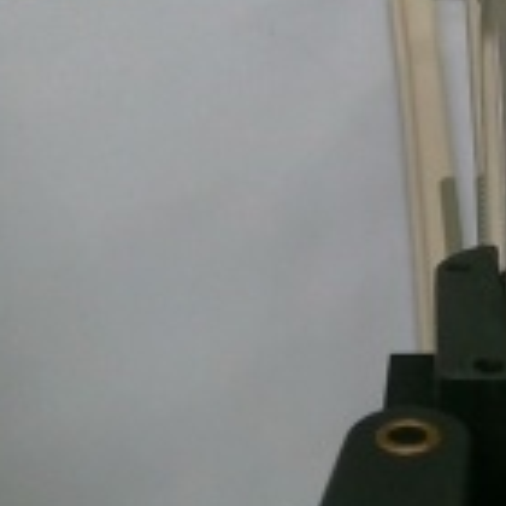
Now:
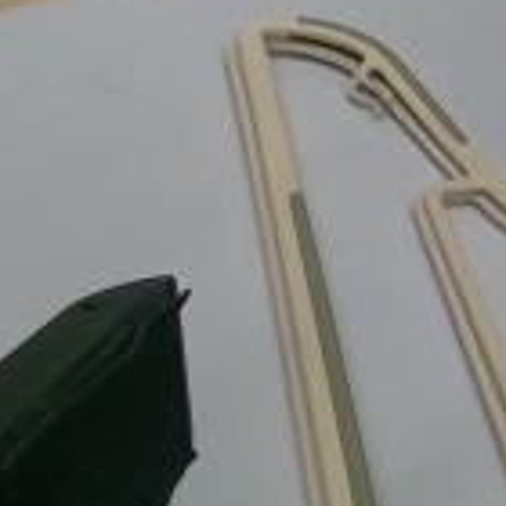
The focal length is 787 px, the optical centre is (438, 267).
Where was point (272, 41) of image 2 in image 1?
out of view
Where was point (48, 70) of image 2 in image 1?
[215, 9]
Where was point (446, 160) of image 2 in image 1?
out of view
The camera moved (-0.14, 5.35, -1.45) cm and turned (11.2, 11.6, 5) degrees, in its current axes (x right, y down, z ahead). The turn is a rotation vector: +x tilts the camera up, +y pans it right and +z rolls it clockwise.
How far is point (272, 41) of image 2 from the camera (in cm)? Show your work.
Match in image 1: out of view, so can't triangulate
Depth by eye ~ 38.0 cm
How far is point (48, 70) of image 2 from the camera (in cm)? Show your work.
Match in image 1: (215, 9)
Lens distortion: small
With the camera's turn undone = (215, 9) rotated by (-11.2, -11.6, -5) degrees = (27, 185)
Disparity in y = 185 - 70 = 115 px
Pixels from centre = 185 - 267 = -82 px
Depth = (focal length * move down - pixels from centre * move ahead) / disparity = (787 * 5.35 - (-82) * (-1.45)) / 115 = (4210.45 - 118.9) / 115 = 4091.55 / 115 = 35.6 cm
